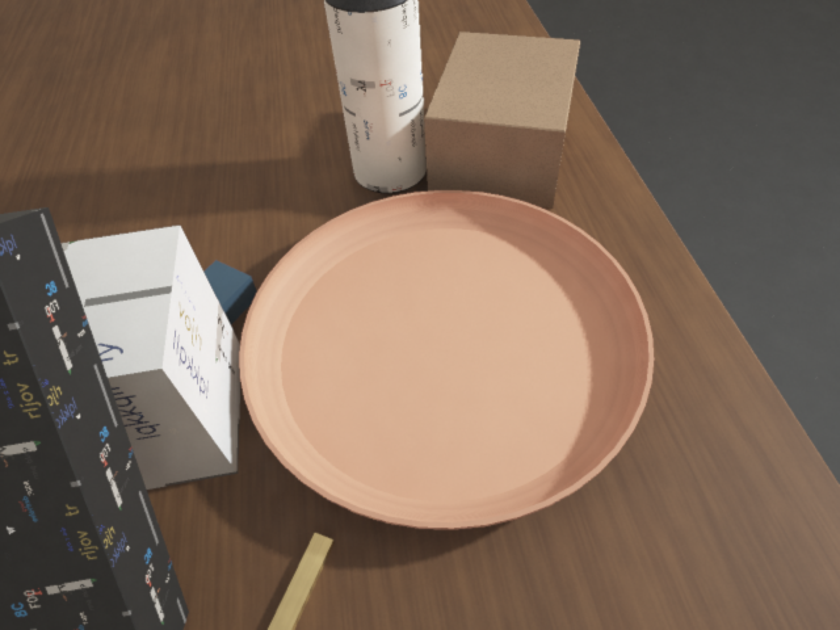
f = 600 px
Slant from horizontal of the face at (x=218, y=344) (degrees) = 90°
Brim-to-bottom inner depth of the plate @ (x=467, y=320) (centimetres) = 1.7 centimeters
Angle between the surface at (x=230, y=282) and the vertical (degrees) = 90°
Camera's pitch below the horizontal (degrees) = 52°
